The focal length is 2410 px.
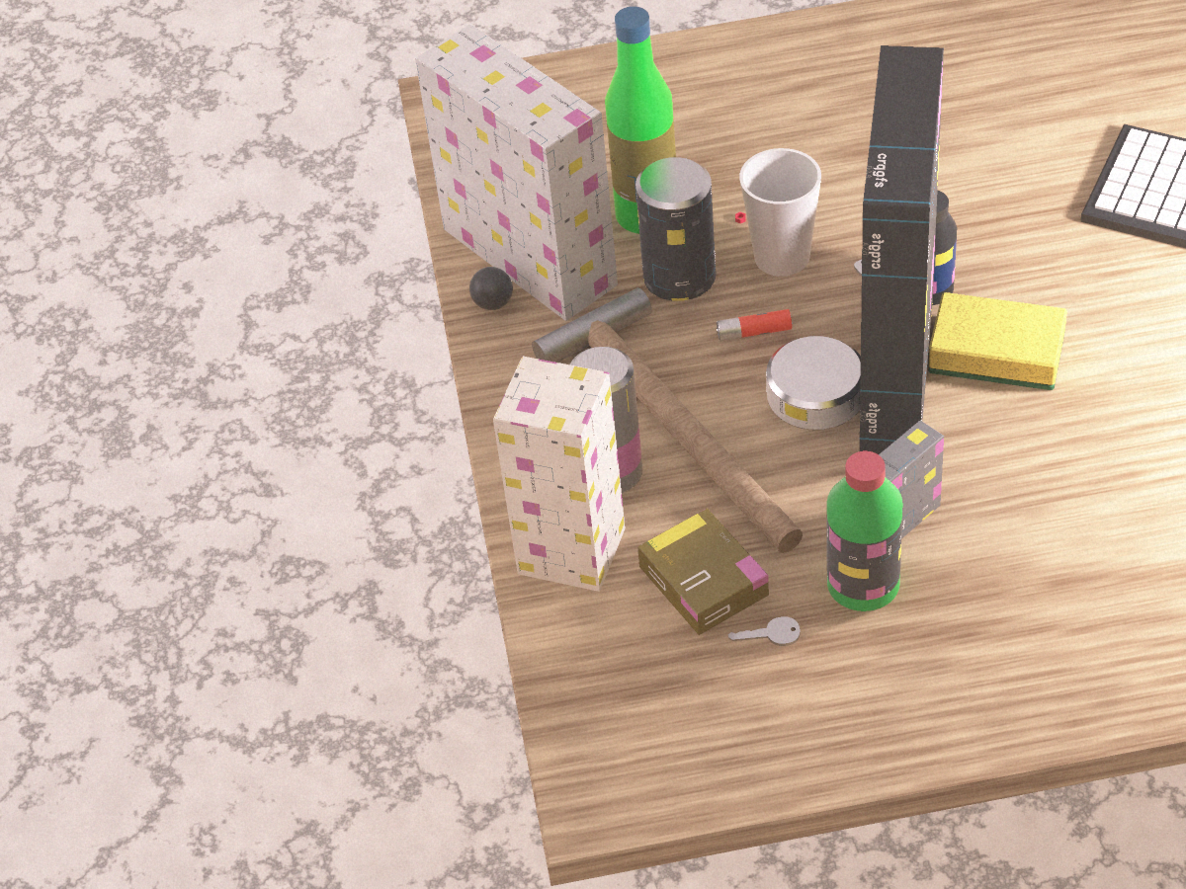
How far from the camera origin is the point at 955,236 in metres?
2.10

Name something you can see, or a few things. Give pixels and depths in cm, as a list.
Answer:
- box (898, 242): 183.6 cm
- can (814, 382): 204.9 cm

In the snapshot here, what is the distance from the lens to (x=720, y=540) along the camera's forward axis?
195.3cm

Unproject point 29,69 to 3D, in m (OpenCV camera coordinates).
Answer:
(-0.830, -0.552, 3.548)

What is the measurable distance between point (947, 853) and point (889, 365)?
2.674 feet

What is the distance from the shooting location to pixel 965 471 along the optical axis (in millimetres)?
2018

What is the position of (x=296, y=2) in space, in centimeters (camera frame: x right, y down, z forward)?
(-44.3, -66.1, 360.4)

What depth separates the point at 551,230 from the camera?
2.09m

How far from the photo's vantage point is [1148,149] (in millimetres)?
2232

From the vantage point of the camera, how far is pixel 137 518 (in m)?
2.96

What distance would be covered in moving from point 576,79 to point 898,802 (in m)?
0.88

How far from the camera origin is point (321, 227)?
10.758ft

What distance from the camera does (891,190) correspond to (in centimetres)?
181.9

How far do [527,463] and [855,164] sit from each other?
578mm

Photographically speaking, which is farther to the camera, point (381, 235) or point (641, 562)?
point (381, 235)

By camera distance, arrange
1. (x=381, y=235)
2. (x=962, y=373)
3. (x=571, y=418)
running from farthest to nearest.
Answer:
(x=381, y=235) → (x=962, y=373) → (x=571, y=418)

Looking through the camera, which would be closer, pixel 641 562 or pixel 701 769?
pixel 701 769

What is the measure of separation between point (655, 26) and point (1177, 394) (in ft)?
5.28
